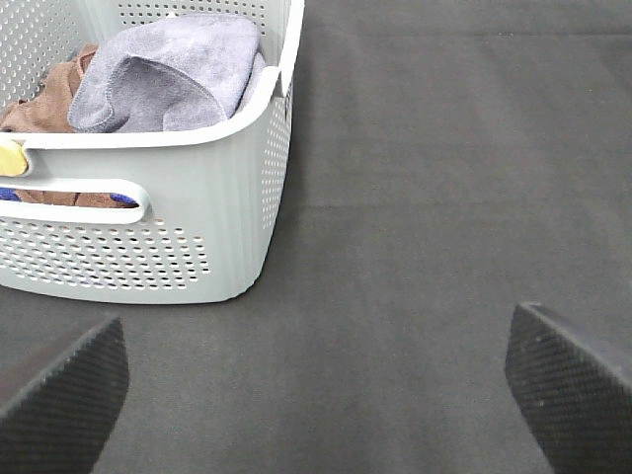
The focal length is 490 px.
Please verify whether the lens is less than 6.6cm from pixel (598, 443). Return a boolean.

false

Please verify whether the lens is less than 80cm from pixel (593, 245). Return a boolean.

true

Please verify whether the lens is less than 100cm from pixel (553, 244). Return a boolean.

true

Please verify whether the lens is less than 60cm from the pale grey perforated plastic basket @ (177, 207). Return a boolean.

true

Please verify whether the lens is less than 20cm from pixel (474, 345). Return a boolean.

false

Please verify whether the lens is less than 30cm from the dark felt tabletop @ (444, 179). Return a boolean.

false

